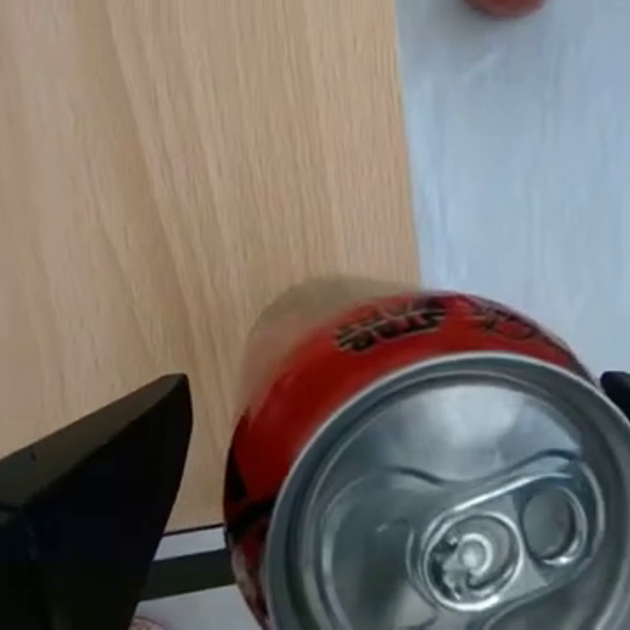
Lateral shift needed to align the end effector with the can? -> Right: 0.4cm.
